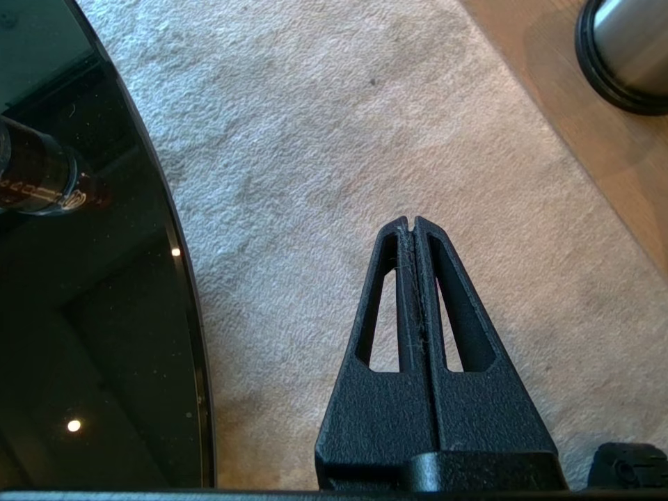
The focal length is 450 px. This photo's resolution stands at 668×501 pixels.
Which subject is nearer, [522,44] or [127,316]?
[127,316]

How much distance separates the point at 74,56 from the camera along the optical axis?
0.798ft

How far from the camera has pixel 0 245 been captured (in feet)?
0.78

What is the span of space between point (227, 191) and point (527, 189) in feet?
1.47

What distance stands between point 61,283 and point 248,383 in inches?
18.38

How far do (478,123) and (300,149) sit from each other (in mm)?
272

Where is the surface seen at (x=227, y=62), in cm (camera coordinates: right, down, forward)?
(-16.2, -29.0, 72.0)

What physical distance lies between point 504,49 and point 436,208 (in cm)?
27.7

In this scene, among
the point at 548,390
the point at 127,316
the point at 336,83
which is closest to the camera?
the point at 127,316

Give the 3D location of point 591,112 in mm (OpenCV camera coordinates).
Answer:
(397, -213, 671)

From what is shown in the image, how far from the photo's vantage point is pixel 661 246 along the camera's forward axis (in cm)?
64.0

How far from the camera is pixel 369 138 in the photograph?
0.69 metres

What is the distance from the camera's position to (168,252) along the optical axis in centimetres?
22.8

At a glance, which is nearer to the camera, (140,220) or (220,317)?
(140,220)

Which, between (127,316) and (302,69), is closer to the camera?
(127,316)

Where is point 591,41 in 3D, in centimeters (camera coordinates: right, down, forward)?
(39.2, -31.9, 66.1)

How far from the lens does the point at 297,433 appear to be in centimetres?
65.1

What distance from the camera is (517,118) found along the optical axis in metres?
0.67

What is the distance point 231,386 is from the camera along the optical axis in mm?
665

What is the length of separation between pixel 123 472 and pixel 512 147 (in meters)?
0.64

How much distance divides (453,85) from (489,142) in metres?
0.10

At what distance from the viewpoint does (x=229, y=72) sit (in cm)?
71.8

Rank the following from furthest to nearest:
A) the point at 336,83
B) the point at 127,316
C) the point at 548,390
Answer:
the point at 336,83, the point at 548,390, the point at 127,316
